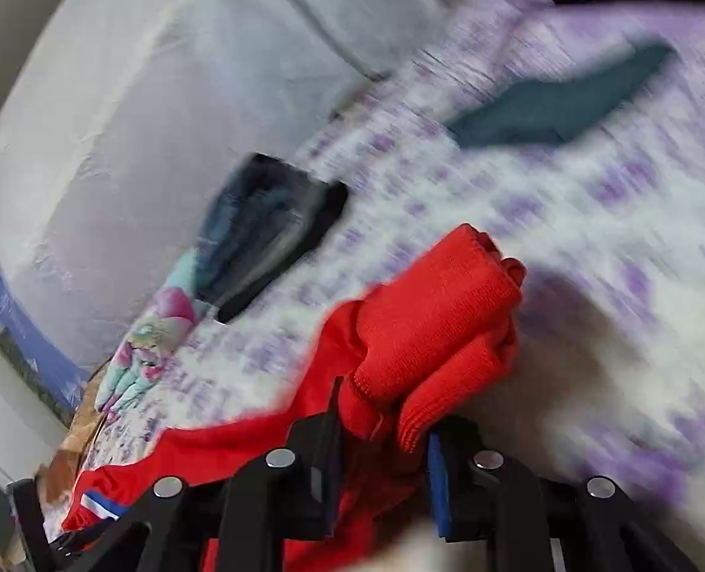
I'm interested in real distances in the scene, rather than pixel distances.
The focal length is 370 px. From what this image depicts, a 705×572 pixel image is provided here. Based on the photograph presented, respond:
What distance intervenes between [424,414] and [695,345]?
97 millimetres

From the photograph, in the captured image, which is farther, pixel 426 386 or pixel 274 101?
pixel 274 101

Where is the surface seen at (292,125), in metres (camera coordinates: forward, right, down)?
(0.787, -0.142, -0.363)

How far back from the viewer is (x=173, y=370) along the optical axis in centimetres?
63.4

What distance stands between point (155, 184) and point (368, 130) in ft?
2.035

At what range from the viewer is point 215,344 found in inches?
21.92

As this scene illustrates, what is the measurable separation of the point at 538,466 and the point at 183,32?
1049mm

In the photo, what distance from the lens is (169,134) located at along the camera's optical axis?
84.0 centimetres

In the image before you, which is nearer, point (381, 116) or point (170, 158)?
point (381, 116)

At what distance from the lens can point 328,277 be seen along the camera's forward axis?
40.6 cm

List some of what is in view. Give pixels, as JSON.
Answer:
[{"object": "red cloth", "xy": [237, 440]}]

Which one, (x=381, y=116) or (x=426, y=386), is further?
(x=381, y=116)

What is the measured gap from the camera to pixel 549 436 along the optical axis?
108 mm

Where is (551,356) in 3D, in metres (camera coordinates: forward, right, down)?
(0.133, 0.079, 0.028)

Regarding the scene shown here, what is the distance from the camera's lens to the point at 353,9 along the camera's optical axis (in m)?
0.641

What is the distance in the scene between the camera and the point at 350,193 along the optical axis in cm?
61.0

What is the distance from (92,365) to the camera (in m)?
1.197

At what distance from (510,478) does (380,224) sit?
0.365 metres
